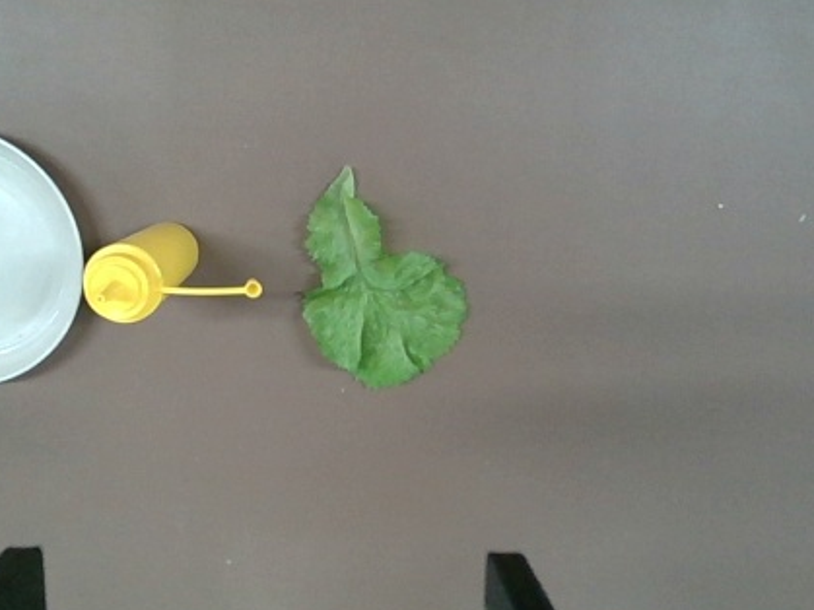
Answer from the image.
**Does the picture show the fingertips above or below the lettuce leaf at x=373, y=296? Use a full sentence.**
In the picture, the fingertips are below the lettuce leaf at x=373, y=296.

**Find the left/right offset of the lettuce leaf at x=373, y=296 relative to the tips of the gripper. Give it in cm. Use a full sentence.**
Taken left-right from the claw, the lettuce leaf at x=373, y=296 is located 5.5 cm right.

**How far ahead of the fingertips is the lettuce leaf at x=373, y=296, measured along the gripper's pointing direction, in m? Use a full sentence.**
Projected onto the approach axis, the distance from the fingertips to the lettuce leaf at x=373, y=296 comes to 0.414 m.

